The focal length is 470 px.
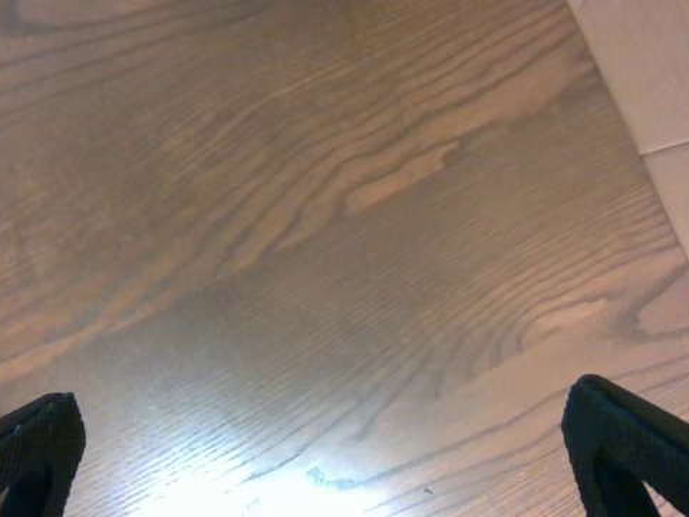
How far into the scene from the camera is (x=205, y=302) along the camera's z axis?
385mm

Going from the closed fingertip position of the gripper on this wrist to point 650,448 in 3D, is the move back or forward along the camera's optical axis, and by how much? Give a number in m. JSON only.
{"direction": "back", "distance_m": 0.019}

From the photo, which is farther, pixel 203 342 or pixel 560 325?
pixel 560 325

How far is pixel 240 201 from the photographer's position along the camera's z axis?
15.38 inches

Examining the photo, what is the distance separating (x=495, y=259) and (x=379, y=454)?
201 millimetres

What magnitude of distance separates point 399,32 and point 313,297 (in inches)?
9.75

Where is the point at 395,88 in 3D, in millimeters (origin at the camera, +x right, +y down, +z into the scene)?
(44, -151, 416)

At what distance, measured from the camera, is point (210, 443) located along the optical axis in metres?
0.38

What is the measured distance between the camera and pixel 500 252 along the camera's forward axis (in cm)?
43.1

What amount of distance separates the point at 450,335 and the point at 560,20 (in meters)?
0.31

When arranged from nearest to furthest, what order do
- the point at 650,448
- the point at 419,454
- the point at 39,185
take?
the point at 650,448 → the point at 39,185 → the point at 419,454

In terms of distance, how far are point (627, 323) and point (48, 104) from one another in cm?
54.8

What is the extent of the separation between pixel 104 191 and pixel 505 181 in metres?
0.35

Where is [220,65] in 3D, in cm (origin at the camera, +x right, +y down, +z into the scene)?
(-10.7, -16.5, 38.9)

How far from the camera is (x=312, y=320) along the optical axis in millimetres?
400

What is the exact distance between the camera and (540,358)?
436 mm

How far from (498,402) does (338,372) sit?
14.8cm

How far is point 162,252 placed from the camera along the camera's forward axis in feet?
1.24

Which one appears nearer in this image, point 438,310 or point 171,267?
point 171,267

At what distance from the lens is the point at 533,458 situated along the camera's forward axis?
17.08 inches

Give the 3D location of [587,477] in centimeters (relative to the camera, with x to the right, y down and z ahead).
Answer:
(4.5, 4.1, 9.0)

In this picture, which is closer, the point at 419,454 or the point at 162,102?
the point at 162,102

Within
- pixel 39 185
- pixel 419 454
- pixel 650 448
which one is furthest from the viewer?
pixel 419 454

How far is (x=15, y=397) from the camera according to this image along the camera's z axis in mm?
356

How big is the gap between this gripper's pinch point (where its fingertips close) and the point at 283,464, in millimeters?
334

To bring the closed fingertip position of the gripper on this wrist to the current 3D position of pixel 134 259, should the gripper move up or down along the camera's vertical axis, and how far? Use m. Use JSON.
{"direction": "up", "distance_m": 0.034}

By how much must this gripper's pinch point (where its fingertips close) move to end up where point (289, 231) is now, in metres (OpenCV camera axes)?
(-0.040, -0.057, 0.303)
